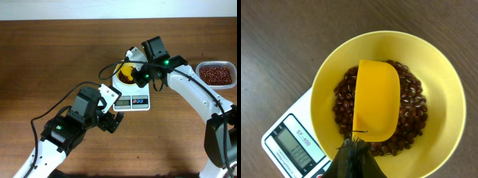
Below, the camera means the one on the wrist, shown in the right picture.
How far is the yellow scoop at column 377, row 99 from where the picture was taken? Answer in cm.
That's 11.1 cm.
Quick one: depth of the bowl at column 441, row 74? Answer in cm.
Roughly 12.9 cm.
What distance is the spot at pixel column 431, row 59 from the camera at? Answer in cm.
Approximately 13.2 cm.
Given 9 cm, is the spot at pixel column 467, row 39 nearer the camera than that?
no
